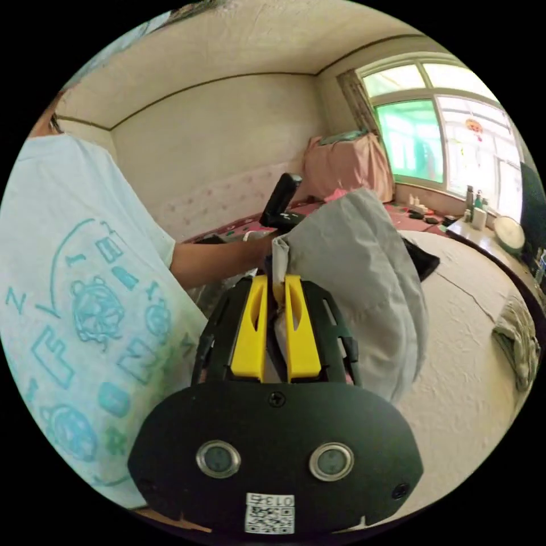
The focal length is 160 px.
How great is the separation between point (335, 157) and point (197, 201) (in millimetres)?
1897

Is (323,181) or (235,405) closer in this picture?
(235,405)

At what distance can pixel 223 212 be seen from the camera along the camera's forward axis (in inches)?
83.76

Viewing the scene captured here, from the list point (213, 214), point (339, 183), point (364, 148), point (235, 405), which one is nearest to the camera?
point (235, 405)

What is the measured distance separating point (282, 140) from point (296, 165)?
0.426 m

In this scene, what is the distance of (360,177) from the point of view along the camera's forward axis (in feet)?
4.549

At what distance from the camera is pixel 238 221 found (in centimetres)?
217.4

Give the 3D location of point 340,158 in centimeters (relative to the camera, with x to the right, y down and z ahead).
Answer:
(78.2, -137.1, 145.0)

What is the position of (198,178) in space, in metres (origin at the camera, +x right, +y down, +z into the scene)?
(-1.026, -1.328, 1.775)

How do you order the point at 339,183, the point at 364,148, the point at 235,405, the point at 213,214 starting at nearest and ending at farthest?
the point at 235,405, the point at 364,148, the point at 339,183, the point at 213,214

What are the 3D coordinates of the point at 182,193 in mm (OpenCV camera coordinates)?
(-1254, -1154, 1804)

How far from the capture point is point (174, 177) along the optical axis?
1.659m

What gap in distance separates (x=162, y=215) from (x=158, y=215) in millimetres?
73

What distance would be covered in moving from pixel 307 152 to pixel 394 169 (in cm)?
122.8

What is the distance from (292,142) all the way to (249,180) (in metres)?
0.857

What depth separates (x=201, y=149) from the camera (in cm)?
157.2

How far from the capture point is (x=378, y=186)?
136.1cm

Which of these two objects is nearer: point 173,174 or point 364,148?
point 364,148

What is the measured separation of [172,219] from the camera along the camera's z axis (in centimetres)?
193.2

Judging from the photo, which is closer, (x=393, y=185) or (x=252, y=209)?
(x=393, y=185)

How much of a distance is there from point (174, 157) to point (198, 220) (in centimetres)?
98.8

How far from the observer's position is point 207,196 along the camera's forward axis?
194.0 cm

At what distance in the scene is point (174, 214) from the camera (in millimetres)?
1908
